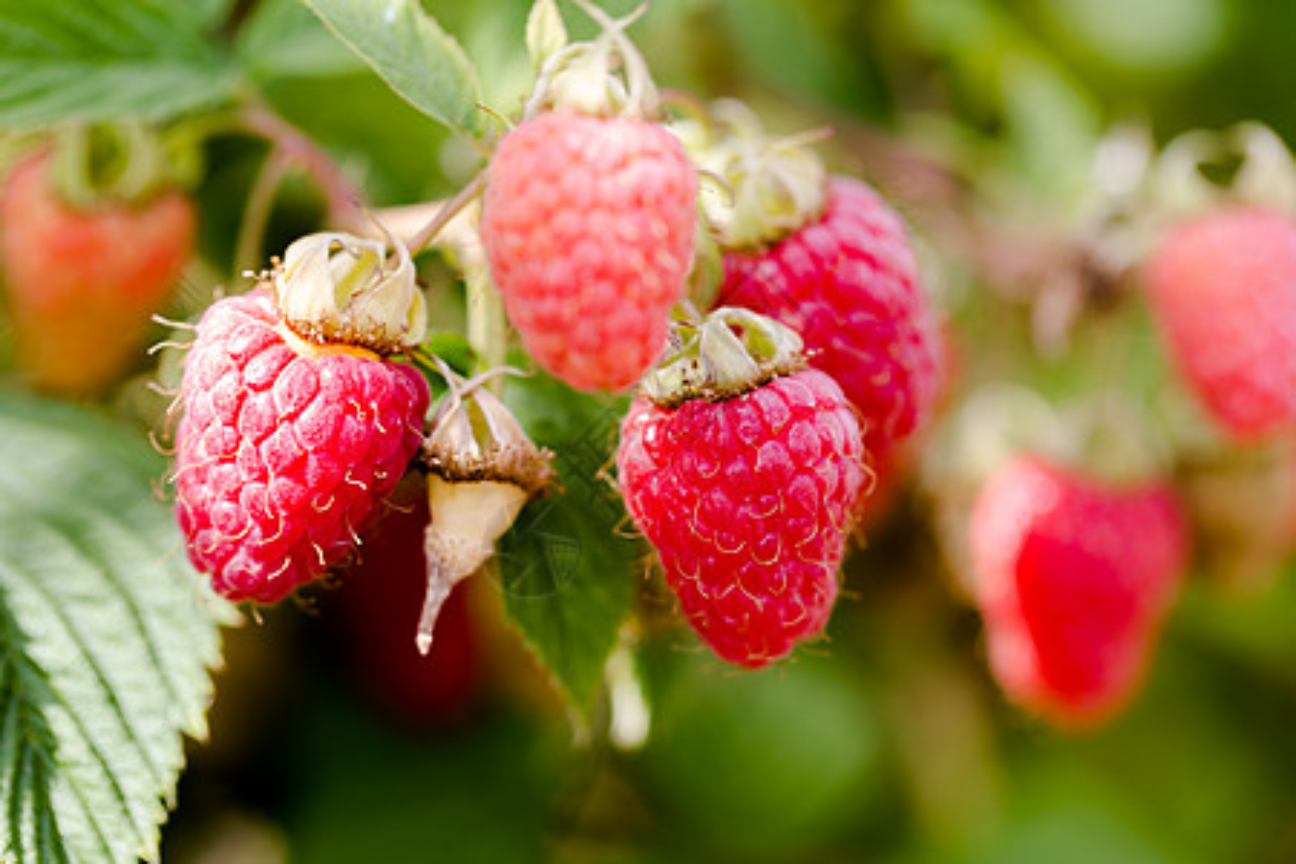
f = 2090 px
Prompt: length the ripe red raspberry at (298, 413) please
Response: roughly 2.8 cm

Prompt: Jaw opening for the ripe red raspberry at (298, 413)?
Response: roughly 1.8 cm

